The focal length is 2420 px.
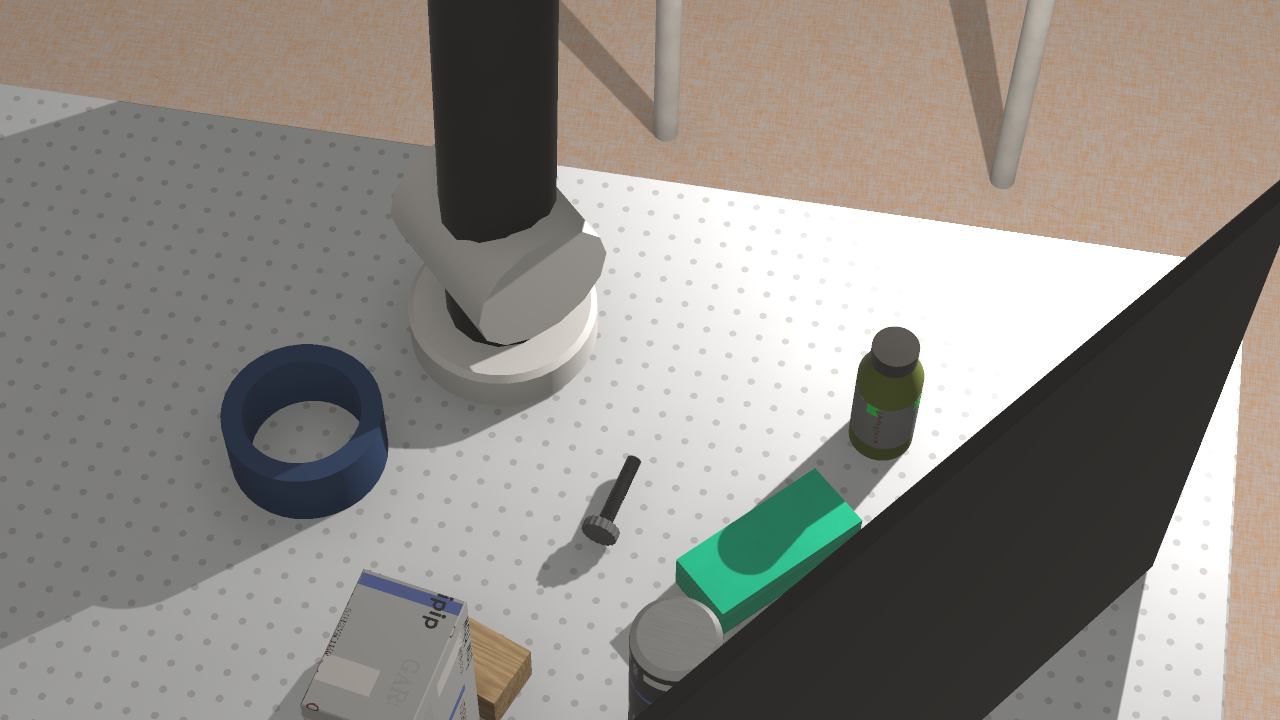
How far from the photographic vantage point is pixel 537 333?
1.552m

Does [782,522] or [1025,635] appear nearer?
[1025,635]

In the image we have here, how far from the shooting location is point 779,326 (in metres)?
1.634

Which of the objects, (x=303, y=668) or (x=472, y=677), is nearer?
(x=472, y=677)

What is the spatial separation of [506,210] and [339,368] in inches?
6.94

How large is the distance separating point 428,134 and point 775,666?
180.8 cm

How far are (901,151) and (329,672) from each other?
1.549 meters

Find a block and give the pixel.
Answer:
[767, 550]

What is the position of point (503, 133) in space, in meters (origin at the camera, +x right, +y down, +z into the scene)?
(-0.079, -0.131, 1.399)

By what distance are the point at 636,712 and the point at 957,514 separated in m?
0.433

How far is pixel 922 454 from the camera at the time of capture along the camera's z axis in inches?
62.24

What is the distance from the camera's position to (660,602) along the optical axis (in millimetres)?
1370

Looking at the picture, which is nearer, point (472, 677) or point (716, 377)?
point (472, 677)

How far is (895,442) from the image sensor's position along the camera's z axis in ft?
5.120

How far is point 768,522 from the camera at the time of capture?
1.518 metres

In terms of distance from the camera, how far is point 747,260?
1664 millimetres

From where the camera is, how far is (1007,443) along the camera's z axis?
3.305ft

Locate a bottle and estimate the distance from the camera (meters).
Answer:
(887, 395), 1.515 meters

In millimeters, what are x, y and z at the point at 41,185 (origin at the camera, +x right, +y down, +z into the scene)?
(-418, -122, 1693)
